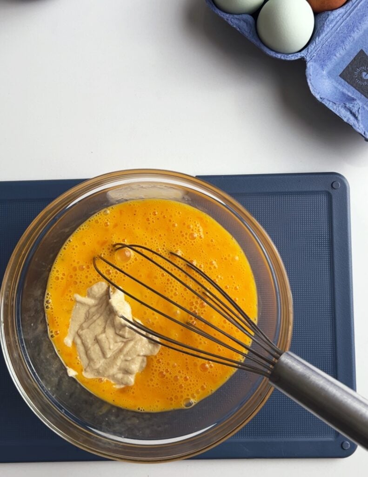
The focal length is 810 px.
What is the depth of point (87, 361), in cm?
60.7
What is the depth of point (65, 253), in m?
0.621
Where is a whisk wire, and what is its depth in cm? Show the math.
Pixel: (209, 300)
Opposite edges: (97, 256), (273, 364)
Span in the image = √((273 - 97)² + (364 - 256)²) = 206 px
True span ≈ 14.9 cm
Depth = focal length · true span / span in the image = 810 · 14.9 / 206 = 58.6 cm
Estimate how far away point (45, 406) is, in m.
0.615
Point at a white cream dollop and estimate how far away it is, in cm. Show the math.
Pixel: (108, 337)
Opposite edges: (88, 289), (131, 384)
Span in the image = √((131 - 88)² + (384 - 289)²) = 104 px
True span ≈ 7.7 cm
Depth = focal length · true span / span in the image = 810 · 7.7 / 104 = 60.0 cm
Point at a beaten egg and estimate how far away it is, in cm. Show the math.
Pixel: (162, 237)
Opposite edges: (130, 201), (179, 408)
Span in the image = √((179 - 130)² + (408 - 201)²) = 213 px
True span ≈ 16.0 cm
Depth = focal length · true span / span in the image = 810 · 16.0 / 213 = 60.8 cm
